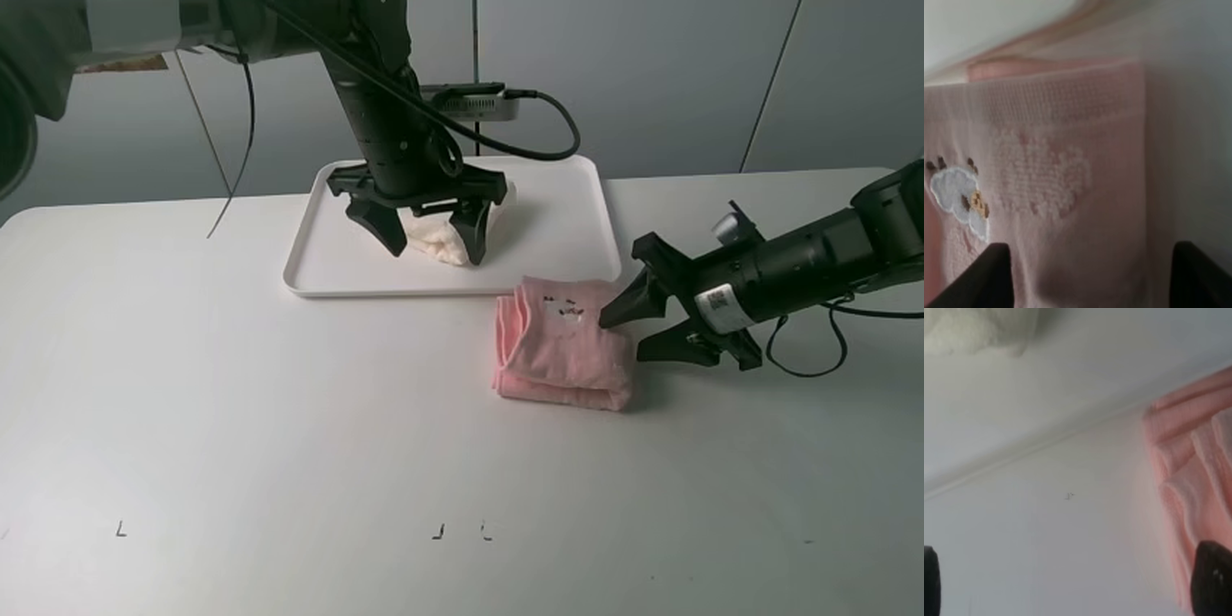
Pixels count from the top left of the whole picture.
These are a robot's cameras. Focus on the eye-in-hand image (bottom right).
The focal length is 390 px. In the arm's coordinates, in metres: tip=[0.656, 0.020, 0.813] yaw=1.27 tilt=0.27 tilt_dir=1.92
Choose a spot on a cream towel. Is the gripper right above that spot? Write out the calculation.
Cream towel: at (938, 330)
Going straight down, the gripper lands at: (1024, 488)
Gap right in the image ≈ -0.033 m
Gap up in the image ≈ 0.070 m
Image right, in the arm's axes = (cos(yaw), sin(yaw)) = (cos(1.27), sin(1.27)) = (0.296, 0.955)
Image up, in the arm's axes = (-sin(yaw), cos(yaw)) = (-0.955, 0.296)
Move = gap right · image right + gap up · image up = -0.033 · (0.296, 0.955) + 0.070 · (-0.955, 0.296) = (-0.077, -0.011) m
Target = tip + move = (0.656, 0.020) + (-0.077, -0.011) = (0.579, 0.009) m
Length of the move = √((-0.077)² + (-0.011)²) = 0.078 m
Lined up (within 0.02 m)? 0.078 ≥ 0.02, so no
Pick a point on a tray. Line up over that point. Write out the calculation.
Tray: at (1001, 398)
Going straight down, the gripper lands at: (1024, 488)
Gap right in the image ≈ -0.010 m
Gap up in the image ≈ 0.045 m
Image right, in the arm's axes = (cos(yaw), sin(yaw)) = (cos(1.27), sin(1.27)) = (0.296, 0.955)
Image up, in the arm's axes = (-sin(yaw), cos(yaw)) = (-0.955, 0.296)
Move = gap right · image right + gap up · image up = -0.010 · (0.296, 0.955) + 0.045 · (-0.955, 0.296) = (-0.046, 0.004) m
Target = tip + move = (0.656, 0.020) + (-0.046, 0.004) = (0.610, 0.024) m
Length of the move = √((-0.046)² + 0.004²) = 0.046 m
Lined up before the move (within 0.02 m)? 0.046 ≥ 0.02, so no
